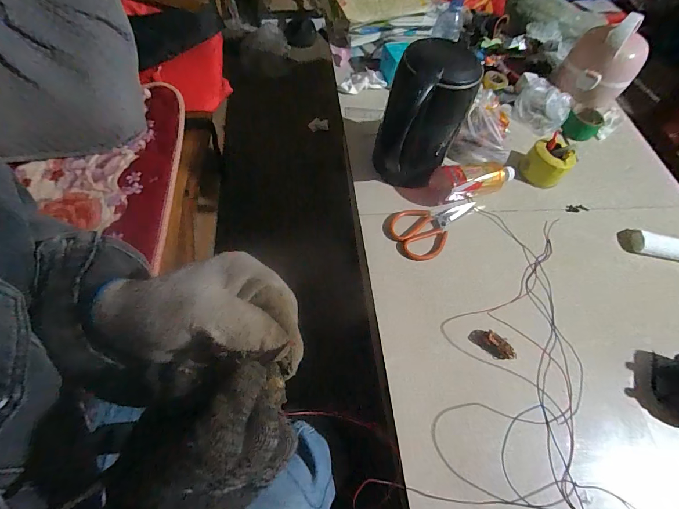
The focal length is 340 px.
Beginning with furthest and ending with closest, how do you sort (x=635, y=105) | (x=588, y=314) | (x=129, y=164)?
(x=635, y=105), (x=129, y=164), (x=588, y=314)

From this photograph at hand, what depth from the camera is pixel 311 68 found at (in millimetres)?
1555

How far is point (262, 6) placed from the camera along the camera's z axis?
1409mm

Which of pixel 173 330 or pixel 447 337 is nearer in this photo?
pixel 173 330

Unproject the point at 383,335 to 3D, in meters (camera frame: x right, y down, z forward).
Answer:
(0.072, 0.132, 0.557)

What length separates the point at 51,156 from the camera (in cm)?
80.6

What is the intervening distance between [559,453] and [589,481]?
46 mm

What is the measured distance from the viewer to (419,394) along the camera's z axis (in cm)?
51.2

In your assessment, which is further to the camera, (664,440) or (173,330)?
(664,440)

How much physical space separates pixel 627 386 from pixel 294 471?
0.525 meters

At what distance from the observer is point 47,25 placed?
75.3cm

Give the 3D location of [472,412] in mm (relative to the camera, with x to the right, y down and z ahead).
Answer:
(195, 232, 501)

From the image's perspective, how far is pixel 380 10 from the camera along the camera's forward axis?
0.872 metres

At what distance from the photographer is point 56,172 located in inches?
32.22

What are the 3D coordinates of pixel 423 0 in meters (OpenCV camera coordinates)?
(0.232, -0.700, 0.939)

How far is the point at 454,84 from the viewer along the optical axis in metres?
0.520

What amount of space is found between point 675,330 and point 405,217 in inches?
19.72

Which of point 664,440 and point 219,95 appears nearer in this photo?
point 664,440

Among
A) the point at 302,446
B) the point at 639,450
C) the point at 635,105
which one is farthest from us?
the point at 635,105

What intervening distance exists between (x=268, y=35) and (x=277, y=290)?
161.6 cm

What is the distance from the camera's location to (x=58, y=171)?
32.23 inches

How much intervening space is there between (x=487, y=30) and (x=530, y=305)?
0.816 metres

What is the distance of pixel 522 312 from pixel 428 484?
1.030 feet
